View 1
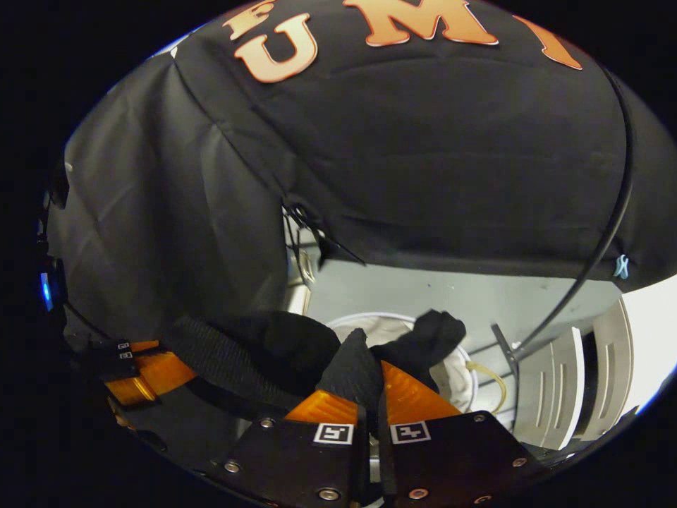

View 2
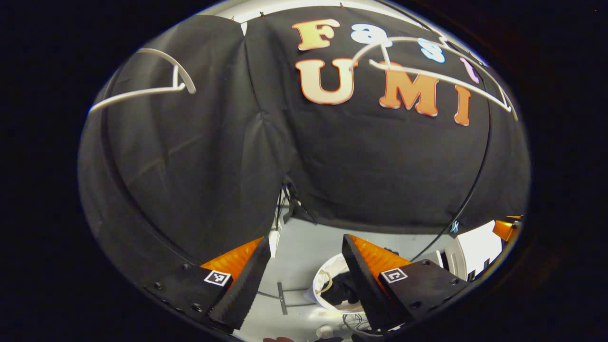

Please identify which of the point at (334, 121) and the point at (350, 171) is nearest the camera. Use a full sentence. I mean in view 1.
Depth-wise, of the point at (334, 121) and the point at (350, 171), the nearer is the point at (334, 121).
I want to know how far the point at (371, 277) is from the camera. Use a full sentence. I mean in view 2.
The point at (371, 277) appears at a camera distance of 6.6 cm.
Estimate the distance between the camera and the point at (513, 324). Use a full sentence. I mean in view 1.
The distance from the camera to the point at (513, 324) is 70.8 cm.
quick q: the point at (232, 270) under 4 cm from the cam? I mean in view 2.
No
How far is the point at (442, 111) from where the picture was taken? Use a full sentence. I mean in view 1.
In camera coordinates, the point at (442, 111) has a depth of 43.5 cm.
